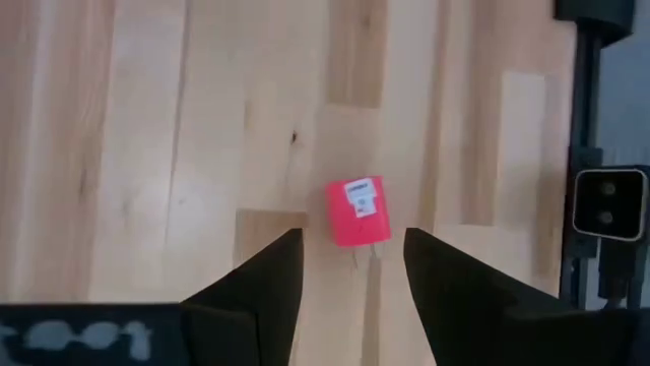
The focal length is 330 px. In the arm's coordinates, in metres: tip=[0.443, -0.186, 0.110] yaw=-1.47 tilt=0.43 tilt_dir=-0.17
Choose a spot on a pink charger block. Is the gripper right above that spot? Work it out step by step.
Pink charger block: pixel (358, 211)
Spot straight below the gripper: (322, 226)
Offset right in the picture ≈ 0.016 m
Offset up in the picture ≈ 0.010 m
Picture right, in the arm's axes = (cos(yaw), sin(yaw)) = (cos(-1.47), sin(-1.47)) = (0.101, -0.995)
Picture up, in the arm's axes = (-sin(yaw), cos(yaw)) = (0.995, 0.101)
Move = offset right × picture right + offset up × picture up = 0.016 × (0.101, -0.995) + 0.010 × (0.995, 0.101) = (0.012, -0.015) m
New position = tip + move = (0.443, -0.186) + (0.012, -0.015) = (0.455, -0.201) m
Distance to move = √(0.012² + (-0.015)²) = 0.019 m
Lined up (within 0.02 m)? 0.019 < 0.02, so yes
